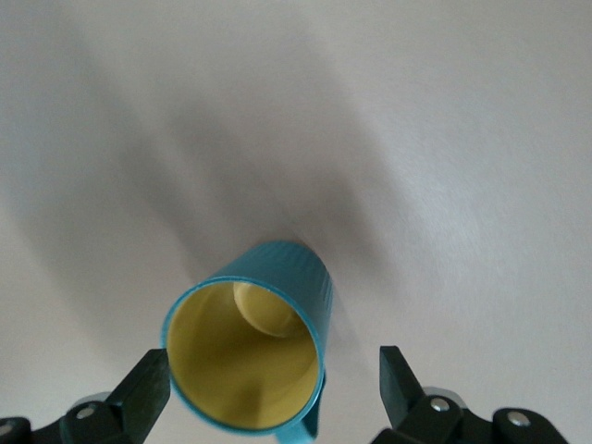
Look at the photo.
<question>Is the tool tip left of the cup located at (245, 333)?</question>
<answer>nope</answer>
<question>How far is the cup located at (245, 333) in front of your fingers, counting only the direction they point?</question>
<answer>Roughly 81 millimetres ahead of the tips.</answer>
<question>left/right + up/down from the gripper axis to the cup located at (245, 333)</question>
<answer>Move the gripper 25 millimetres to the left and 26 millimetres down.</answer>
